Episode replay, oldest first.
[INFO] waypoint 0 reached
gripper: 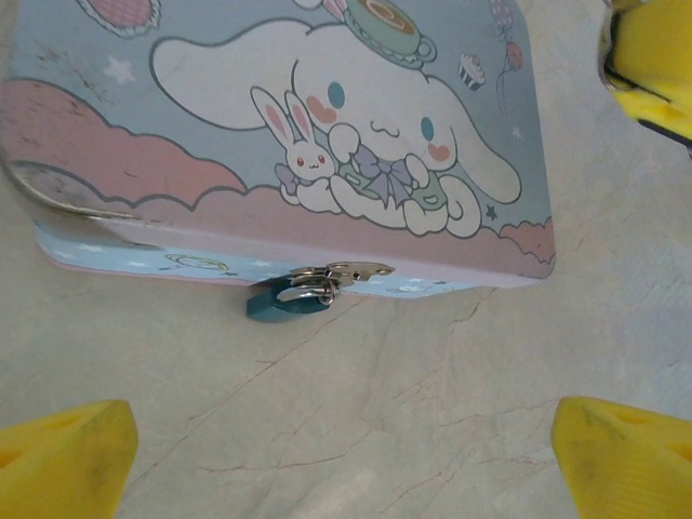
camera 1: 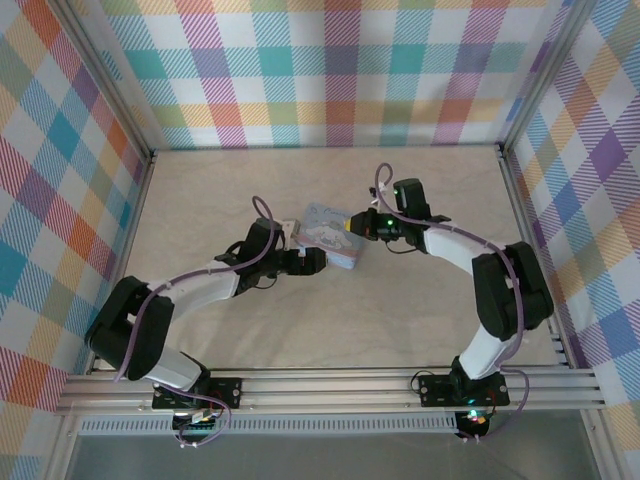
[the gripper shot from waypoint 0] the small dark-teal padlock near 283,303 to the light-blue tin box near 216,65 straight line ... 77 millimeters
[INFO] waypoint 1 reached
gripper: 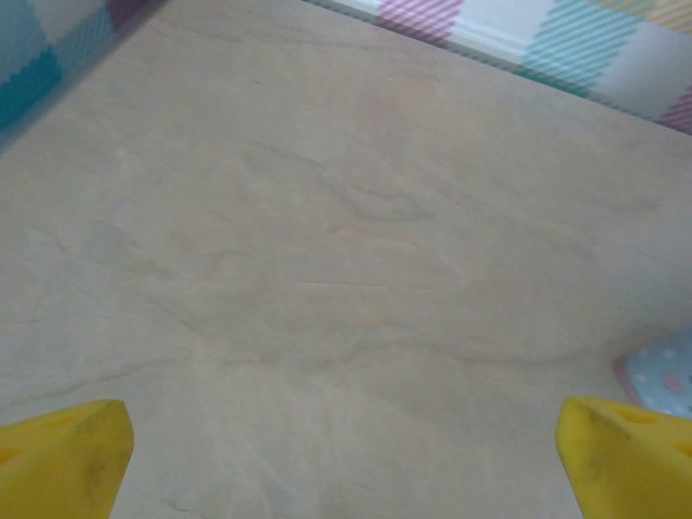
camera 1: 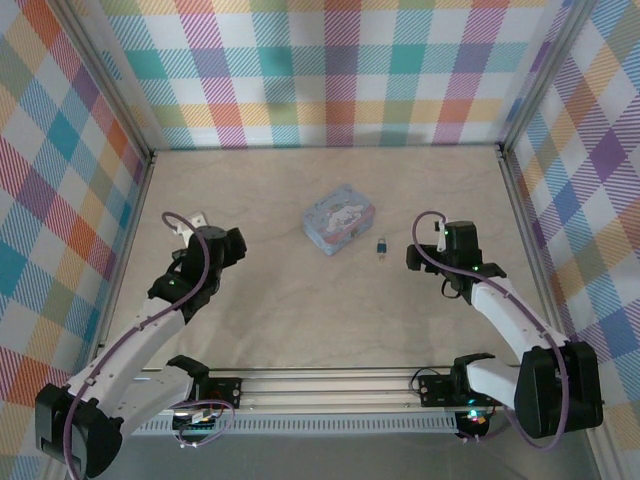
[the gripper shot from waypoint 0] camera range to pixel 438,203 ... 135 millimeters
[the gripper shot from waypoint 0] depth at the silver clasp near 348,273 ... 132 millimeters
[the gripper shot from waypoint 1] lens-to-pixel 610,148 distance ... 435 millimeters
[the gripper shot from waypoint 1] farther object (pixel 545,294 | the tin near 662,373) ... pixel 545,294
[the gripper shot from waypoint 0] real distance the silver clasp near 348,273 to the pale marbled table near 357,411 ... 86 millimeters
